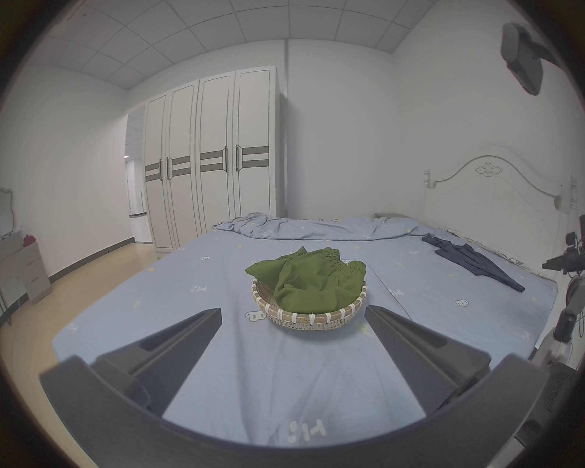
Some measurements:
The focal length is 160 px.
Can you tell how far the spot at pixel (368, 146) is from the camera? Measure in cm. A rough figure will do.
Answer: 169 centimeters or so.
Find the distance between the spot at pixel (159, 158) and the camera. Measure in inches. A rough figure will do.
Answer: It's about 50 inches away.
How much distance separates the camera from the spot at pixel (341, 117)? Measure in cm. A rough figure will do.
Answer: Roughly 161 centimeters from the viewpoint.
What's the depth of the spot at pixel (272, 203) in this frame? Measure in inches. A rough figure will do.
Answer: Close to 56 inches.
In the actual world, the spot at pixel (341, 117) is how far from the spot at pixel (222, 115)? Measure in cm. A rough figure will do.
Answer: The distance is about 135 centimeters.
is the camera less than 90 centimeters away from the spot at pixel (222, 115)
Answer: no
